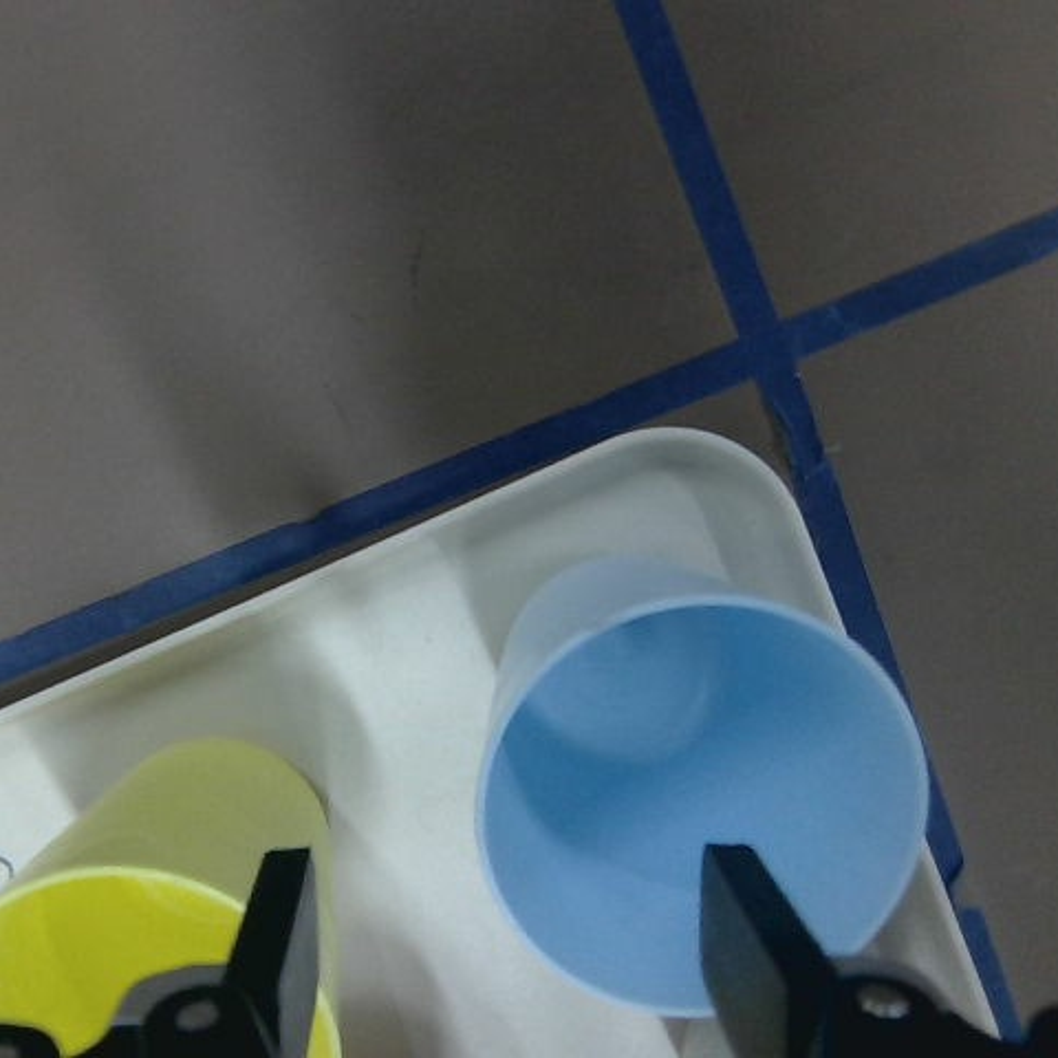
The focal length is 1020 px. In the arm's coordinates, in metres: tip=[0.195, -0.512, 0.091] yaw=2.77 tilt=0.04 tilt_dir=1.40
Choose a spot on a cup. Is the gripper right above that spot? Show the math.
Cup: pixel (677, 710)
Spot straight below the gripper: (495, 825)
Error right in the picture ≈ 0.050 m
Error up in the picture ≈ -0.002 m
Picture right, in the arm's axes = (cos(yaw), sin(yaw)) = (cos(2.77), sin(2.77)) = (-0.932, 0.363)
Picture up, in the arm's axes = (-sin(yaw), cos(yaw)) = (-0.363, -0.932)
Move = error right × picture right + error up × picture up = 0.050 × (-0.932, 0.363) + (-0.002) × (-0.363, -0.932) = (-0.046, 0.020) m
New position = tip + move = (0.195, -0.512) + (-0.046, 0.020) = (0.149, -0.492) m
Distance to move = √((-0.046)² + 0.020²) = 0.050 m
Lined up (within 0.02 m)? 0.050 ≥ 0.02, so no
